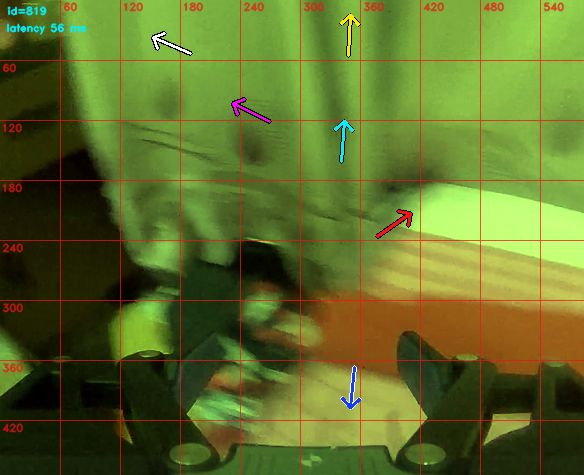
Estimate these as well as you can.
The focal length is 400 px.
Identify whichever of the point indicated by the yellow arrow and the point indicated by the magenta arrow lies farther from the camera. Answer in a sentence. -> That's the point indicated by the magenta arrow.
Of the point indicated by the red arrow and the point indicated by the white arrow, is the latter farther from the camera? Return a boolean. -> True
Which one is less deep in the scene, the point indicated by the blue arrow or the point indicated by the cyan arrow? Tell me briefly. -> Closer: the point indicated by the blue arrow
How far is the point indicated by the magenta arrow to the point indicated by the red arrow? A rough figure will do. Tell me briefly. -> Close to 30 centimetres.
